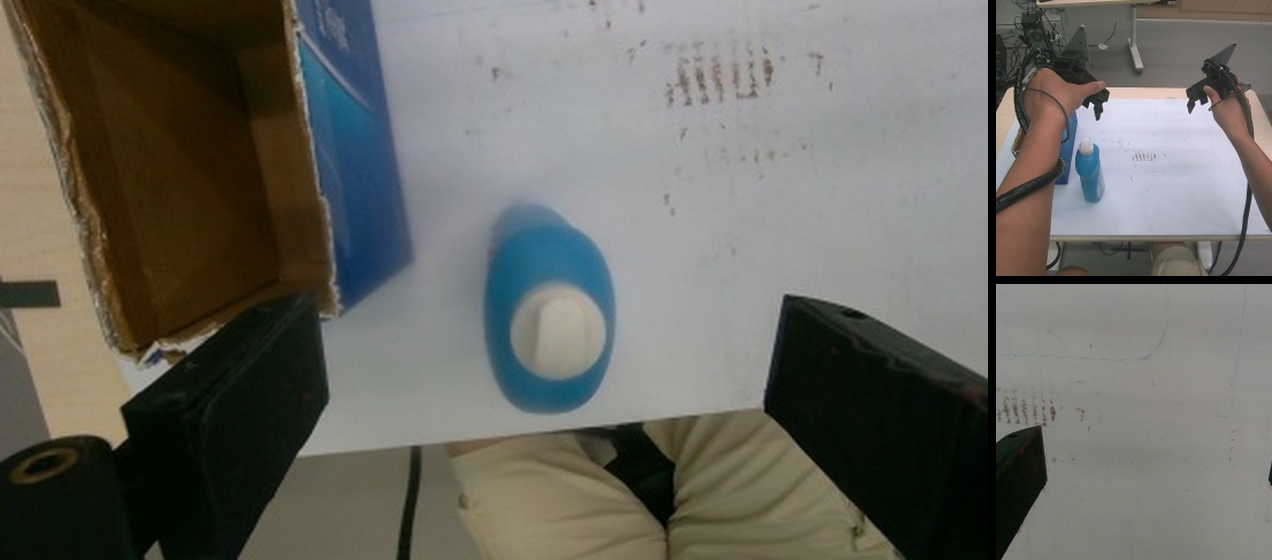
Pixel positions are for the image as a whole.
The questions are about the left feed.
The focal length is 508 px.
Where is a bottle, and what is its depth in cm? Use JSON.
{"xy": [550, 306], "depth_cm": 16.3}
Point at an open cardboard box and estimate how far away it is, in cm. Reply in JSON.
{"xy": [192, 150], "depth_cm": 26.9}
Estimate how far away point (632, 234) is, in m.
0.355
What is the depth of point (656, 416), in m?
0.381
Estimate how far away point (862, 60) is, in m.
0.333
